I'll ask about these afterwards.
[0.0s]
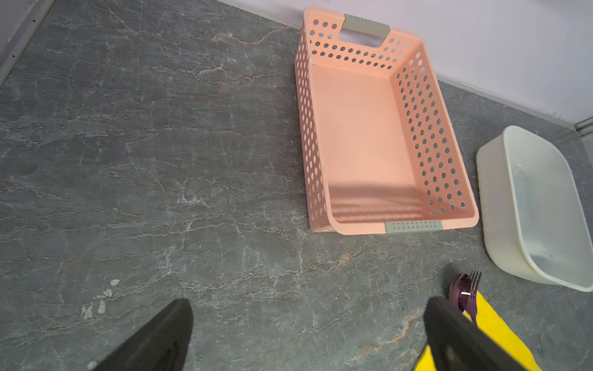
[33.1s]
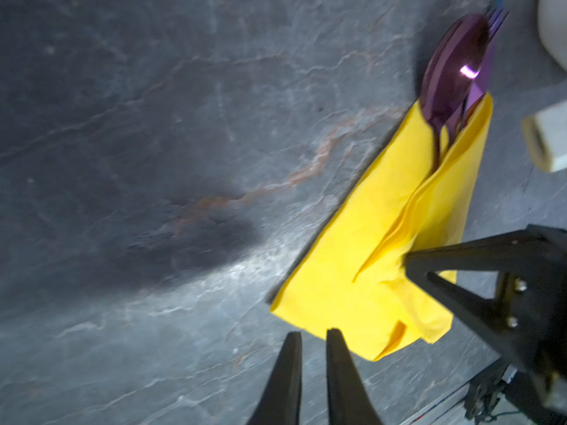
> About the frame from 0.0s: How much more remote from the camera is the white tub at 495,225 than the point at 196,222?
About 3.9 in.
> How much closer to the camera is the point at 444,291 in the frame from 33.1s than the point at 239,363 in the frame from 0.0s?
4.2 in.
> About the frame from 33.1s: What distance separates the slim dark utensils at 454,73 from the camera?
About 4.8 in.
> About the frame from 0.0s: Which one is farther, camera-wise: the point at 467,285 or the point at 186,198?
The point at 467,285.
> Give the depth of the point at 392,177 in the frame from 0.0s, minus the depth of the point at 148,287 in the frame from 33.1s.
10.5 in.
